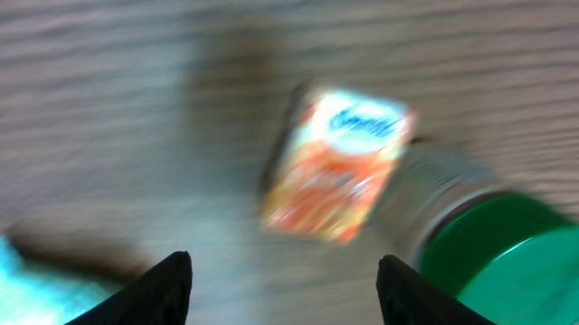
### distance camera point x=361, y=190
In centimeters, please. No need to be exact.
14 cm

### How far is point x=477, y=110 from me, looking through this camera in centimeters? No need to be exact.
17 cm

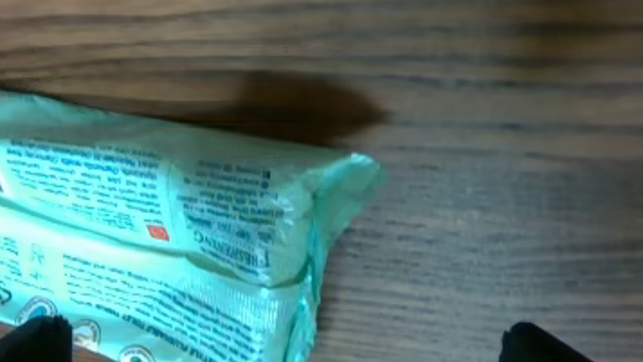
### distance camera point x=328, y=258
In centimeters, please. No need to be exact.
16 cm

### How far is point x=260, y=199 from me, looking through this camera in centimeters? No need to be exact.
13 cm

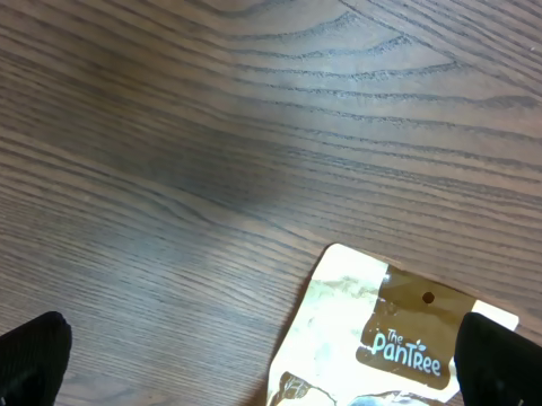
### distance camera point x=52, y=293
In centimeters, please. No need to be exact.
23 cm

### How far is point x=181, y=96 from me, looking through this camera in centimeters? No need to be exact.
19 cm

